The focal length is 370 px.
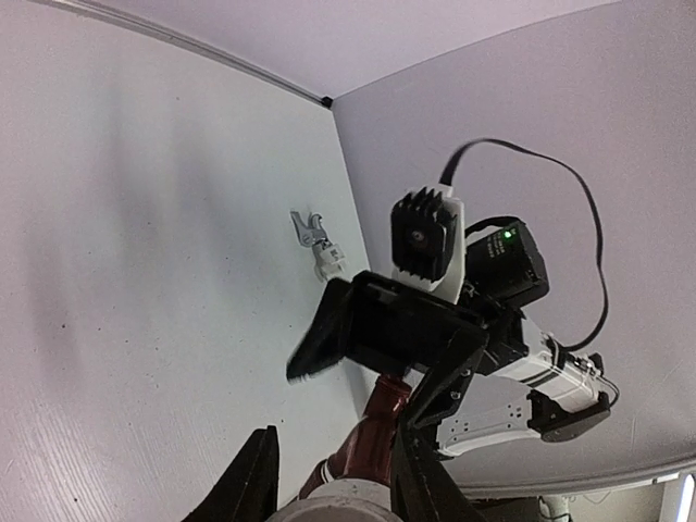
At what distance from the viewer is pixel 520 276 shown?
266mm

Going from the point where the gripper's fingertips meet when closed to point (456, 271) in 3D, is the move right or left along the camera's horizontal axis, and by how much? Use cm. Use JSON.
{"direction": "right", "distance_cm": 7.9}

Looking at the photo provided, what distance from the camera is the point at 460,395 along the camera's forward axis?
0.229 m

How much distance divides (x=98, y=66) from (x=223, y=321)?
0.362m

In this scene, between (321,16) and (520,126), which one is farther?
(520,126)

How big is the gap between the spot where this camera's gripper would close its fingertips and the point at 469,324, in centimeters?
16.0

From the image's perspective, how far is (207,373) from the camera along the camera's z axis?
0.410m

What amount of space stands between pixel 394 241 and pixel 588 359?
14.95 inches

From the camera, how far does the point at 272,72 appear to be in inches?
26.88

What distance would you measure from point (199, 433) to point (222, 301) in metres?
0.169

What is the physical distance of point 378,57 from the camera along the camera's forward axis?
721 millimetres

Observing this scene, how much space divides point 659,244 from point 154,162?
0.890 m

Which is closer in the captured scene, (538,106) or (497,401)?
(538,106)

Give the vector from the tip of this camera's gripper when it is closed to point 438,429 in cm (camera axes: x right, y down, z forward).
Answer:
(18.5, 27.1, 52.5)

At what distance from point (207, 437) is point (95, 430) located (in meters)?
0.142

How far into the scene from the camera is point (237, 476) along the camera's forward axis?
0.066 m

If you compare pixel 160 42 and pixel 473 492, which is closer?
pixel 160 42

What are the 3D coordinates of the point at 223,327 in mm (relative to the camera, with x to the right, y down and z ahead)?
(-147, 93, 450)

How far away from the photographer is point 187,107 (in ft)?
1.539

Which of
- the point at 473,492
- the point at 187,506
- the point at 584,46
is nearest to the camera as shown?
the point at 187,506

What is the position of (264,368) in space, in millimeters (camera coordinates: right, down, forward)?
(-103, 158, 493)

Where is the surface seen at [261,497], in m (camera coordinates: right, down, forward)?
(-0.018, 0.055, 0.071)

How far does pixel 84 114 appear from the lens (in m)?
0.327

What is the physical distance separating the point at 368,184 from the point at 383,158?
7.1cm

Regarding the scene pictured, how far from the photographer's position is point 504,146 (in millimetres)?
704

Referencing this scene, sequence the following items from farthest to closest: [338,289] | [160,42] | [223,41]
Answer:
[223,41], [160,42], [338,289]

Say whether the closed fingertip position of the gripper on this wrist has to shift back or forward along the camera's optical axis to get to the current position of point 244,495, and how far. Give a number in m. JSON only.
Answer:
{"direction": "back", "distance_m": 0.033}
